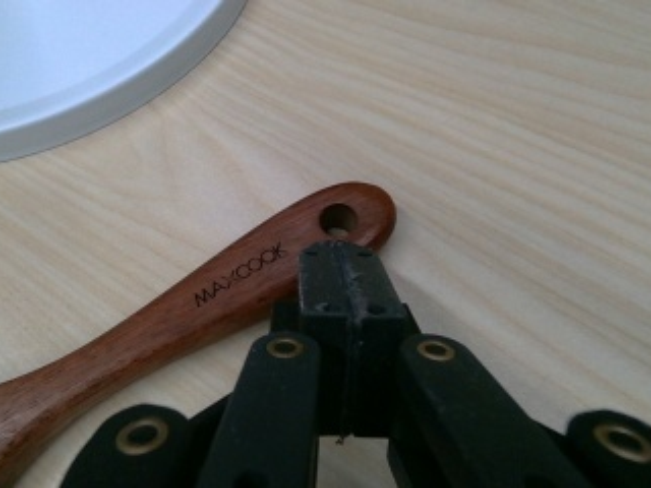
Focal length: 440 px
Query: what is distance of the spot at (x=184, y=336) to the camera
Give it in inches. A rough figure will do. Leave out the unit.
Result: 4
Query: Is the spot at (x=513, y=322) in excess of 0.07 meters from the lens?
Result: yes
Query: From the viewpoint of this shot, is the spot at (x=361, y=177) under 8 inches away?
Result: yes
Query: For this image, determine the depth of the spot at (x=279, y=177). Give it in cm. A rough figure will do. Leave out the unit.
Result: 14
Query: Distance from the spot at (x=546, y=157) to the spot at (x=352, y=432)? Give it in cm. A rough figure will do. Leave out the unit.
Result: 11
